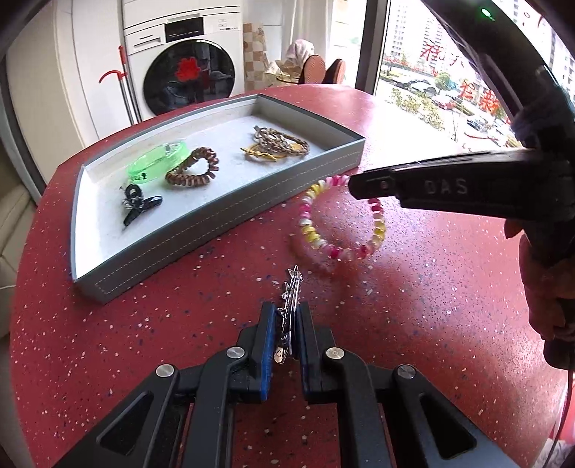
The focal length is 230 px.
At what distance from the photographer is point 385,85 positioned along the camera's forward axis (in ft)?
11.44

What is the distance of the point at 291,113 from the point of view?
0.958ft

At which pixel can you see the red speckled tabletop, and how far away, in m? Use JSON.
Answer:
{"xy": [433, 293], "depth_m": 0.148}

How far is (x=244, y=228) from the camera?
0.596ft

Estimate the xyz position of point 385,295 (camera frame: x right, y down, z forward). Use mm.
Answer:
(69, 42, 147)

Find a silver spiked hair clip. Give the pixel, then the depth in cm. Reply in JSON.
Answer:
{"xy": [290, 293], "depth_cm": 13.1}

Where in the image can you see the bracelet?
[343, 225]

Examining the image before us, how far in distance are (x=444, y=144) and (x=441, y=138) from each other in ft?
0.11

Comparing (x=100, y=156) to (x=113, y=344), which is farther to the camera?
(x=100, y=156)

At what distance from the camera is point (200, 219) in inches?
5.90

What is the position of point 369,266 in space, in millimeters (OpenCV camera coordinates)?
(61, 24, 162)

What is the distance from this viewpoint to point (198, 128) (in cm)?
29.8

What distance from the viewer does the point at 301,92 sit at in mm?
453

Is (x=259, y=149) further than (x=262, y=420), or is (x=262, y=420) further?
(x=259, y=149)

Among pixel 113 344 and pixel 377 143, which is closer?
pixel 113 344

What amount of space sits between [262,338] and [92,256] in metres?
0.18

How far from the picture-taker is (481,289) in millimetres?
148

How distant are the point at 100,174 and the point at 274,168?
24.1 centimetres

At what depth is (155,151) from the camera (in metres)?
0.24

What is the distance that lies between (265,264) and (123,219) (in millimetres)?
152
